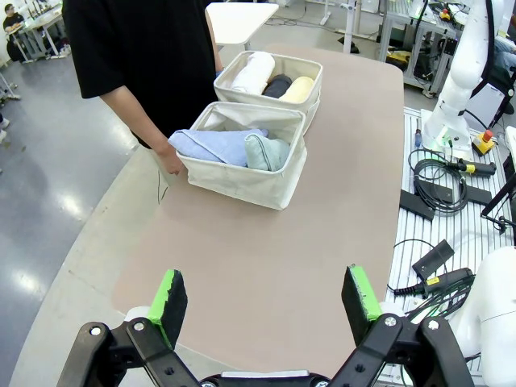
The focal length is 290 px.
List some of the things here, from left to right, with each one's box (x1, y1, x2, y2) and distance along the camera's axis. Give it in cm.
- white table: [24, 7, 63, 57], 286.4 cm
- blue rolled towel: [169, 129, 268, 167], 70.3 cm
- white fabric storage basket: [177, 102, 307, 210], 65.7 cm
- white table: [207, 2, 279, 51], 136.0 cm
- white fabric storage basket: [214, 52, 322, 134], 87.5 cm
- white rolled towel: [231, 52, 275, 95], 80.8 cm
- light green rolled towel: [245, 134, 289, 172], 62.0 cm
- dark gray rolled towel: [263, 74, 292, 98], 86.5 cm
- yellow rolled towel: [279, 77, 314, 103], 83.3 cm

